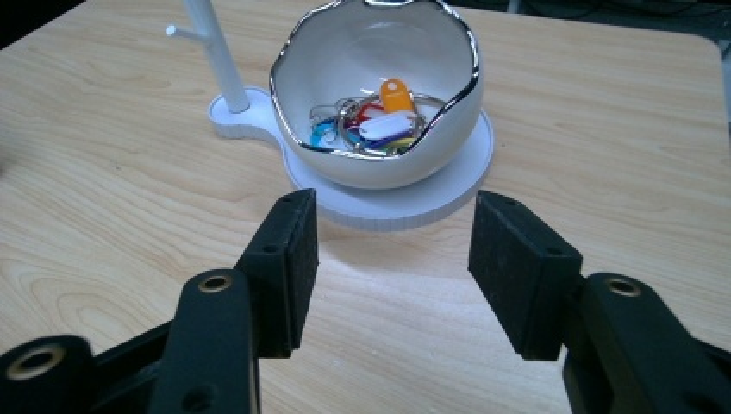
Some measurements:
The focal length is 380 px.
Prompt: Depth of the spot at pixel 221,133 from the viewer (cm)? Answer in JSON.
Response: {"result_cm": 34.0}

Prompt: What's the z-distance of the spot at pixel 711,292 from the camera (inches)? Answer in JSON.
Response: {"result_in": 8.6}

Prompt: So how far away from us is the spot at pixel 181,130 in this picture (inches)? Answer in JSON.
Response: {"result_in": 14.0}

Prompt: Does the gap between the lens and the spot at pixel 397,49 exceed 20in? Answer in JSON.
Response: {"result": false}

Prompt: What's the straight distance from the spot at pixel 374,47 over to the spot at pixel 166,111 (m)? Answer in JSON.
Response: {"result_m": 0.232}

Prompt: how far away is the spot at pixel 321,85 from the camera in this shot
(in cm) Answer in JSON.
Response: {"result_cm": 28.2}

